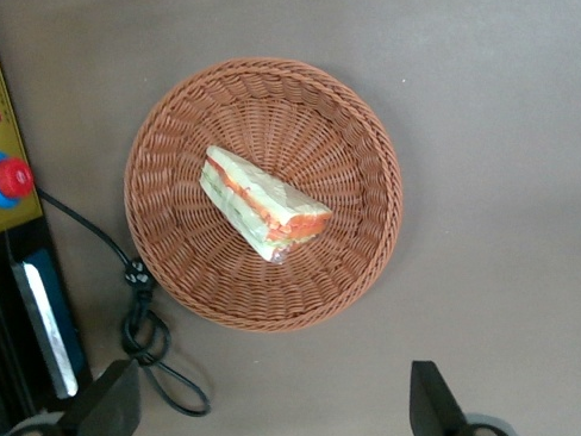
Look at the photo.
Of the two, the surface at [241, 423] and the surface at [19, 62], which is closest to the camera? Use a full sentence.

Comparing the surface at [241, 423] with the surface at [19, 62], the nearer to the camera is the surface at [19, 62].

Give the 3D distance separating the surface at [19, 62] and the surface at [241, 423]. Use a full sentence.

Going straight from the surface at [19, 62] to the surface at [241, 423] covers 51.2 centimeters.

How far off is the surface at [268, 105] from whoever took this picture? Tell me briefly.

The surface at [268, 105] is at a depth of 50.4 centimeters.

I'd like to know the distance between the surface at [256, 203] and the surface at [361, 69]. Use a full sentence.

Measured point to point, the surface at [256, 203] and the surface at [361, 69] are 19.5 centimeters apart.

